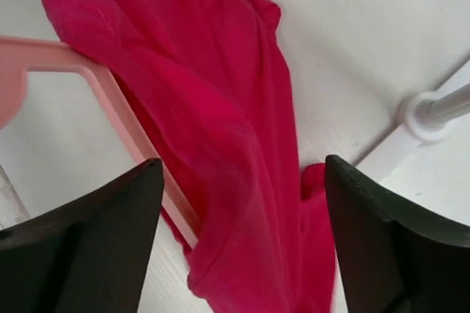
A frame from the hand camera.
### Could you estimate how far the t-shirt located at (208, 86) is from the fingertips of the gripper? Answer in inches. Digits only.
5.0

